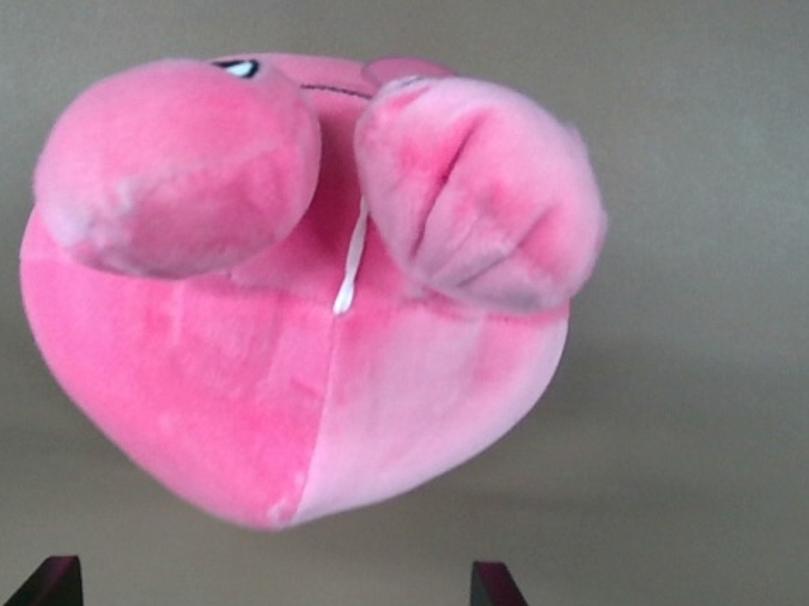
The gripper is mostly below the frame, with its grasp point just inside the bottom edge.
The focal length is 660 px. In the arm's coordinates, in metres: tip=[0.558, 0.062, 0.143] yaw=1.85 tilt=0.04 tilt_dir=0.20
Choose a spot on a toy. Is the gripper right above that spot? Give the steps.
Toy: pixel (306, 267)
Where the gripper would land: (288, 534)
Error right in the image ≈ 0.007 m
Error up in the image ≈ 0.076 m
Image right, in the arm's axes = (cos(yaw), sin(yaw)) = (cos(1.85), sin(1.85)) = (-0.276, 0.961)
Image up, in the arm's axes = (-sin(yaw), cos(yaw)) = (-0.961, -0.276)
Move = error right × image right + error up × image up = 0.007 × (-0.276, 0.961) + 0.076 × (-0.961, -0.276) = (-0.075, -0.014) m
Goal = tip + move = (0.558, 0.062) + (-0.075, -0.014) = (0.483, 0.048) m
Distance to move = √((-0.075)² + (-0.014)²) = 0.076 m
Lined up (within 0.02 m)? 0.076 ≥ 0.02, so no
